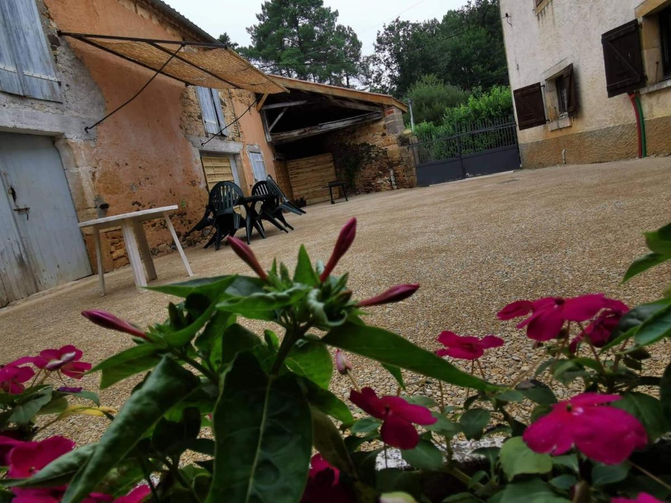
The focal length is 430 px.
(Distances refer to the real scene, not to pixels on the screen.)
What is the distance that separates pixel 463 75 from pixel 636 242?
106 ft

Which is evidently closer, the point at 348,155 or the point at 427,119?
the point at 348,155

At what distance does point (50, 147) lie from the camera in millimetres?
5055

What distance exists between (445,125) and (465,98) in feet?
37.2

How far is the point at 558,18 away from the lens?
8.14 m

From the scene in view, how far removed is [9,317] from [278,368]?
4.06 metres

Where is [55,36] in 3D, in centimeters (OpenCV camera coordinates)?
(-334, -256, 516)

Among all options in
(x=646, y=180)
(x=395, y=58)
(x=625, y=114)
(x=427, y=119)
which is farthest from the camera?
(x=395, y=58)

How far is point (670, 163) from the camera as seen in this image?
200 inches

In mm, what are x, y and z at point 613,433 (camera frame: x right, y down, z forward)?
(186, 122, 290)

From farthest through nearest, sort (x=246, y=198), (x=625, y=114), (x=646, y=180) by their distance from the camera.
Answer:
(x=625, y=114)
(x=246, y=198)
(x=646, y=180)

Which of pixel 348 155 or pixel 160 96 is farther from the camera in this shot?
pixel 348 155

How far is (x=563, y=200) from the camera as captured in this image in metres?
3.88

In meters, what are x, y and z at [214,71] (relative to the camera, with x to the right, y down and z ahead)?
(-1.97, -2.93, 7.06)

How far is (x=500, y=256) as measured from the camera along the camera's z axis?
2377mm

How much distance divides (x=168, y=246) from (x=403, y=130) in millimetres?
7907

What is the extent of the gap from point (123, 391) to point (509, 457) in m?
1.44

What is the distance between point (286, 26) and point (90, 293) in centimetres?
2742

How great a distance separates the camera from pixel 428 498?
0.46 m

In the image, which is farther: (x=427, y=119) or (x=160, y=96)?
(x=427, y=119)

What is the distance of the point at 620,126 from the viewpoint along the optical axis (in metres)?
7.01

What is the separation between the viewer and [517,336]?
4.47 feet

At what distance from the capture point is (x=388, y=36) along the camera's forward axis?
34.7 m
